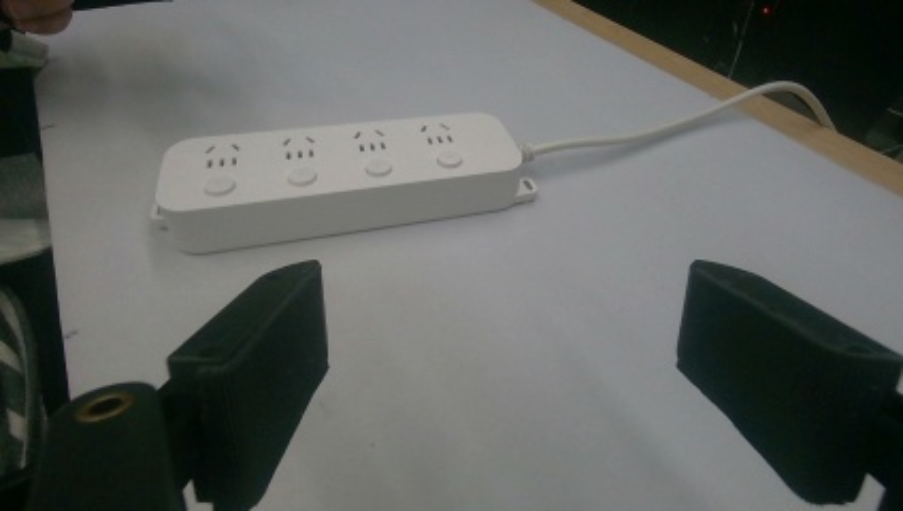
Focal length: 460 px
the power strip at 254,188 longest dimension - 20.0 cm
estimated depth of the power strip at 254,188 - 24.5 cm
